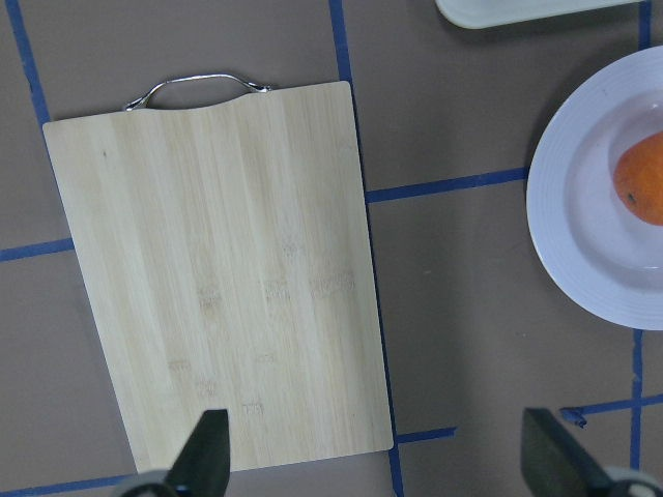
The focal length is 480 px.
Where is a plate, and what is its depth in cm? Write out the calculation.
Location: (602, 254)
Edges: (594, 75), (594, 314)
Span in the image = 314 - 75 = 239 px
Actual span: about 19.5 cm
Depth = focal length * actual span / span in the image = 480 * 19.5 / 239 = 39.2 cm
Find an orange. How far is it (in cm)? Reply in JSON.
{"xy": [638, 173], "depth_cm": 36.7}
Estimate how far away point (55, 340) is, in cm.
42.4
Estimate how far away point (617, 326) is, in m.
0.443
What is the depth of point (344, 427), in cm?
44.6
